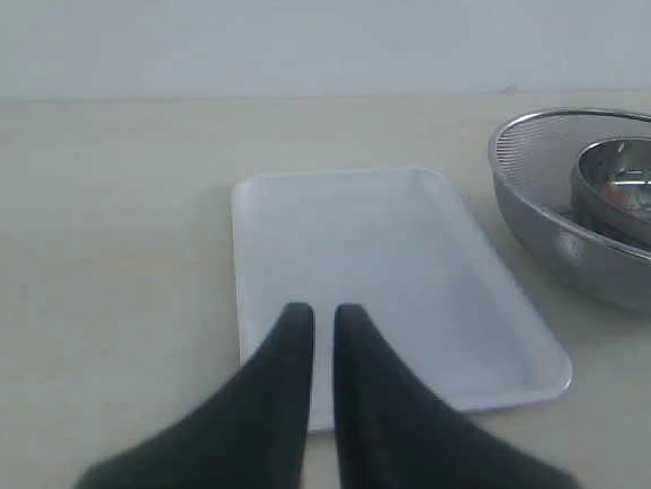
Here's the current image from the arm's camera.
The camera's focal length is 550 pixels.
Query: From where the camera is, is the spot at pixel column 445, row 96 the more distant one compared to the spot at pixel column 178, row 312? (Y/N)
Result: Y.
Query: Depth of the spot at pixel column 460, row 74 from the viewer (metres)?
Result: 0.688 m.
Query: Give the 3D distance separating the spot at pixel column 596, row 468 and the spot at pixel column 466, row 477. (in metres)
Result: 0.283 m.
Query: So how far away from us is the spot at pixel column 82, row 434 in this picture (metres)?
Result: 0.299 m.
